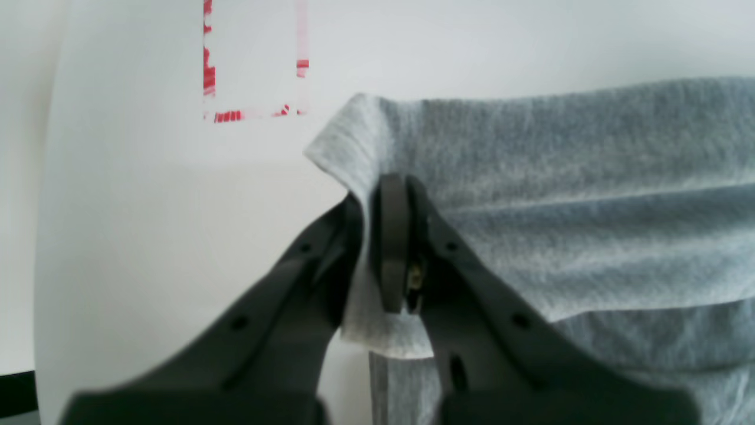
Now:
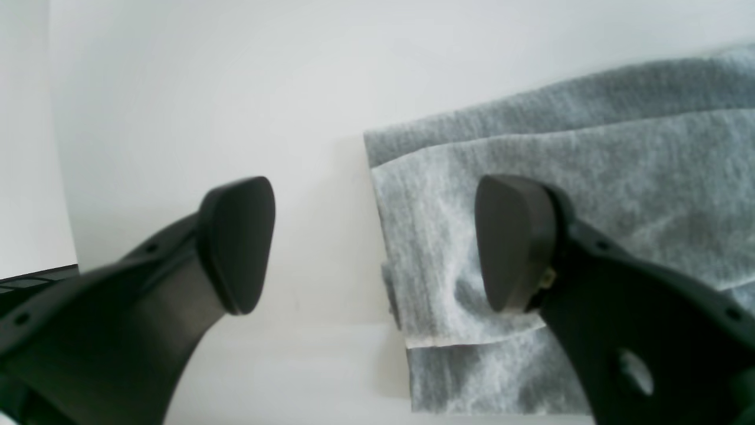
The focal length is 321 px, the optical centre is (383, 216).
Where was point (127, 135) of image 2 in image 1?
[113, 279]
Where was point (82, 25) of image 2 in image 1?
[89, 159]
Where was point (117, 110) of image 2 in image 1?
[107, 251]
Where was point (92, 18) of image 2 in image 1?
[102, 156]
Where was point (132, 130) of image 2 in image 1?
[120, 275]
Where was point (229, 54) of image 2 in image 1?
[242, 225]
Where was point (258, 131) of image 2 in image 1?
hidden
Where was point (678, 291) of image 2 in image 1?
on the gripper
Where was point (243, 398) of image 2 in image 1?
out of view
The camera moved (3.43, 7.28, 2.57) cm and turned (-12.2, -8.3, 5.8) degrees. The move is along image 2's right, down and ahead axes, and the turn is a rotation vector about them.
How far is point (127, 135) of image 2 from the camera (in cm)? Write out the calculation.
In image 1: (113, 279)
Lens distortion: small
With the camera's turn undone = (113, 279) rotated by (12.2, 8.3, -5.8) degrees = (193, 229)
Disparity in y = 229 − 135 = 94 px
Pixels from centre = 229 − 216 = 13 px
Depth = (focal length × move down − pixels from centre × move ahead) ÷ disparity = (321 × 7.28 − 13 × 2.57) ÷ 94 = (2336.88 − 33.41) ÷ 94 = 2303.47 ÷ 94 = 24.5 cm
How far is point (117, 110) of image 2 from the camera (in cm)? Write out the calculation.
In image 1: (107, 251)
Lens distortion: small
With the camera's turn undone = (107, 251) rotated by (12.2, 8.3, -5.8) degrees = (182, 205)
Disparity in y = 205 − 110 = 95 px
Pixels from centre = 205 − 216 = -11 px
Depth = (focal length × move down − pixels from centre × move ahead) ÷ disparity = (321 × 7.28 − (-11) × 2.57) ÷ 95 = (2336.88 − (-28.27)) ÷ 95 = 2365.15 ÷ 95 = 24.9 cm
